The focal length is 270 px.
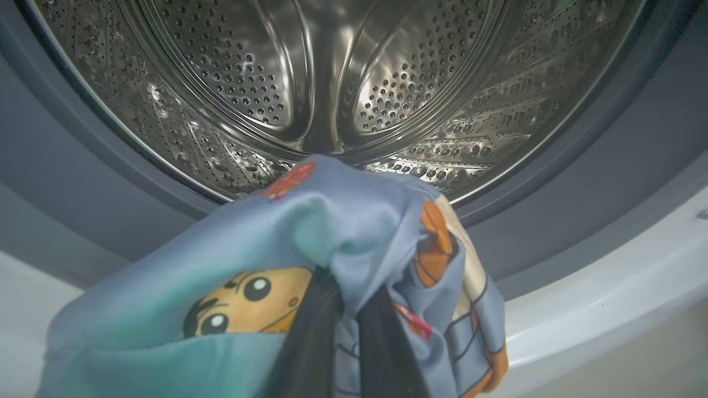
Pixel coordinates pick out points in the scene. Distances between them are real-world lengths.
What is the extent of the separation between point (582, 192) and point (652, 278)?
97mm

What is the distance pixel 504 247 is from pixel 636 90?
0.356ft

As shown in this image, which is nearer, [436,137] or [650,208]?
[650,208]

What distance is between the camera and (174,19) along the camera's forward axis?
1.021 ft

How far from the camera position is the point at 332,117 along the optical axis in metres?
0.43

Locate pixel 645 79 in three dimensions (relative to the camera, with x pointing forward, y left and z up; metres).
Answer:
(0.134, -0.151, 0.058)

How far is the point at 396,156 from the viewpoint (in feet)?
1.41

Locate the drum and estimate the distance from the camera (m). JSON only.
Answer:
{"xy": [332, 83], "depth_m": 0.400}

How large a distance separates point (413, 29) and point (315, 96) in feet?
0.53

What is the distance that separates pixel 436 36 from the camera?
0.37m

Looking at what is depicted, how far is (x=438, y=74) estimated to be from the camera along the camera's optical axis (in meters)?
0.40

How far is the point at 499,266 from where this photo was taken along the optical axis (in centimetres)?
16.7

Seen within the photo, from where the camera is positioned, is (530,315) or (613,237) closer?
(613,237)

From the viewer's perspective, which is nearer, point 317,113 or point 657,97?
point 657,97

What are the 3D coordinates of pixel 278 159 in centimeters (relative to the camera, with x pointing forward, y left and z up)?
(41.9, 11.2, 5.0)

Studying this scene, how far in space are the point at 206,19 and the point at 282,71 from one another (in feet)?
0.34

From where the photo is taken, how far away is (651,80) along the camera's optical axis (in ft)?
0.43

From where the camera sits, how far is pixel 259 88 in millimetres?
384
